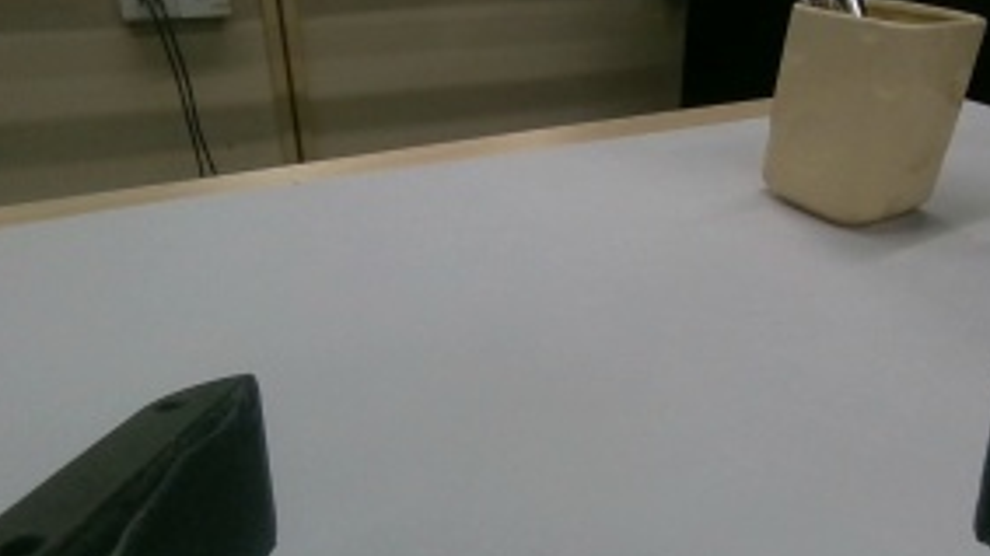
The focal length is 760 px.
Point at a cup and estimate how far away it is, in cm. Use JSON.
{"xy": [865, 113], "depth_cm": 39.2}
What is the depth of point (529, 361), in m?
0.304
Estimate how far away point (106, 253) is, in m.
0.368
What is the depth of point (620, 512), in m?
0.236
